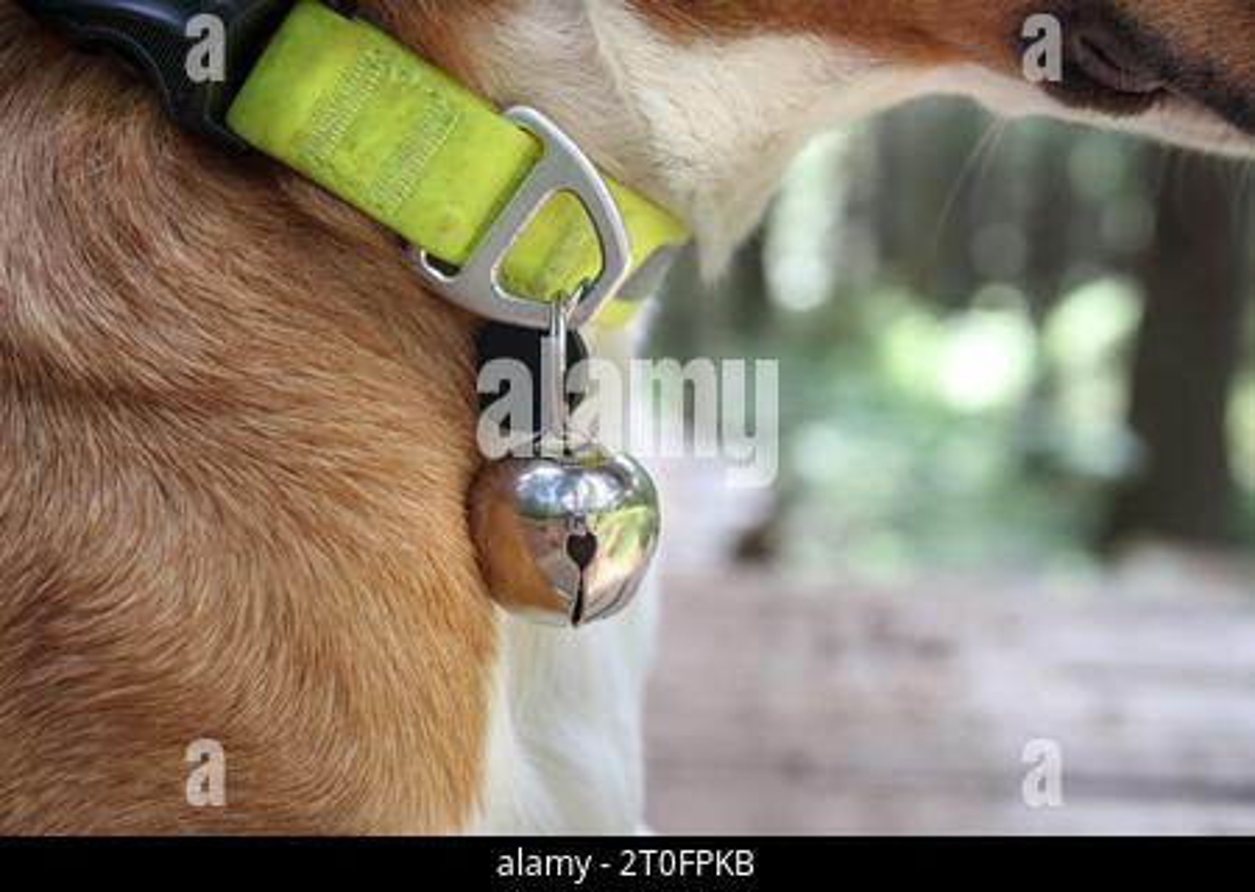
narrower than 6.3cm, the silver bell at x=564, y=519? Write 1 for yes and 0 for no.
1
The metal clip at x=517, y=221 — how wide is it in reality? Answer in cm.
2.6cm.
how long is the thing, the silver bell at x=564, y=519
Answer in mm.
45mm.
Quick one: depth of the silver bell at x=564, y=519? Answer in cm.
36.3cm.
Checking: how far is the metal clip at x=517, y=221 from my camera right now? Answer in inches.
14.2in.
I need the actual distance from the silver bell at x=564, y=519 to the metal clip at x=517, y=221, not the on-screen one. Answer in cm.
4.2cm.
